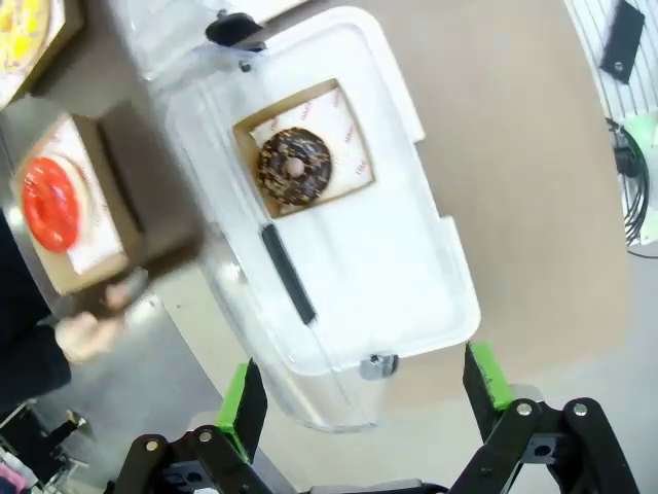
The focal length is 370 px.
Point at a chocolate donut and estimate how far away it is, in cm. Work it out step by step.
Position in the image: (295, 159)
Endpoints: (295, 128), (295, 205)
Apparent size = 205 − 128 = 77 px
True size ≈ 9.1 cm
Depth = focal length × true size / apparent size = 370 × 9.1 / 77 = 43.7 cm
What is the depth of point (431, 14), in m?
0.366
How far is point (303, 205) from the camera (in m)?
0.440
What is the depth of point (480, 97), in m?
0.397
